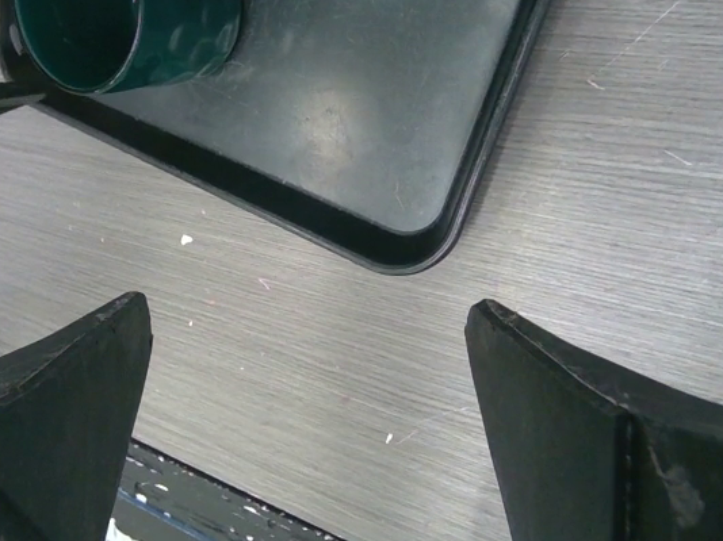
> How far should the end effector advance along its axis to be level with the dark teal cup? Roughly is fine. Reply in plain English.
9 inches ahead.
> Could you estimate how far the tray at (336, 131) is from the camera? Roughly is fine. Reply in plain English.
That's 13 inches.
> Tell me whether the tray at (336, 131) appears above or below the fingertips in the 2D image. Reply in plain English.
The tray at (336, 131) appears above the fingertips in the 2D image.
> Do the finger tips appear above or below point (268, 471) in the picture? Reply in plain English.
The finger tips appear above point (268, 471) in the picture.
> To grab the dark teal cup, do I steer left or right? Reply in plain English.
That's left.
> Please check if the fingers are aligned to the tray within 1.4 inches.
no
